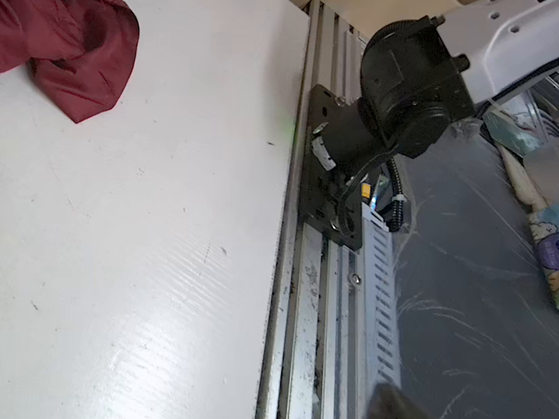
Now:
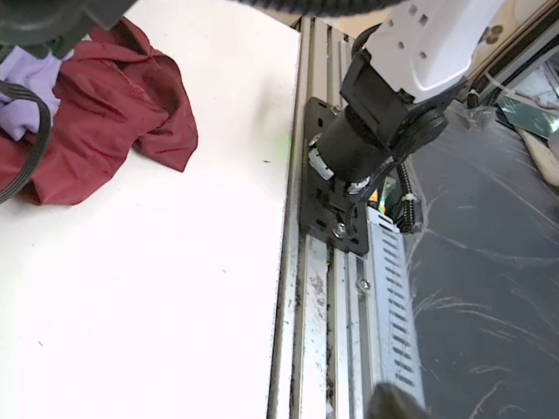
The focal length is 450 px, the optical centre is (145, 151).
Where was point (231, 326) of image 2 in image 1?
[229, 307]
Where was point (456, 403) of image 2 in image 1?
[430, 402]
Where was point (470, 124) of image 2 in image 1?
[457, 134]
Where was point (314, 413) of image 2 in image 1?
[302, 402]
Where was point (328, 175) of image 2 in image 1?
[330, 166]
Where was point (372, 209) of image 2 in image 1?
[365, 205]
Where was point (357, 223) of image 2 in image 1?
[354, 218]
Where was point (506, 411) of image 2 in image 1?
[471, 414]
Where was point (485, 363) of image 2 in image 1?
[456, 366]
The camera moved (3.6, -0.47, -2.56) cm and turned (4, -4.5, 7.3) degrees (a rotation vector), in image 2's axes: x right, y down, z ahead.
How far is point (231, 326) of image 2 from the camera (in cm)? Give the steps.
Match in image 1: (229, 307)
Lens distortion: small, but non-square pixels can throw off triangulation
Depth by eye: about 34.4 cm
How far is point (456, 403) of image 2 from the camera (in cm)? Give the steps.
Match in image 1: (430, 402)
Lens distortion: small, but non-square pixels can throw off triangulation
Depth by eye: about 36.7 cm
